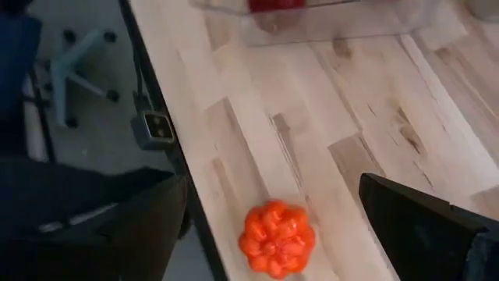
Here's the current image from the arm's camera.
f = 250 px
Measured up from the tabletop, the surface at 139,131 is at 5.2 cm.
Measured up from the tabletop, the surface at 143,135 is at 5.2 cm.
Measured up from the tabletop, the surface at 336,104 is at 0.0 cm.
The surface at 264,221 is 5.2 cm above the tabletop.
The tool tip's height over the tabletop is 19.9 cm.
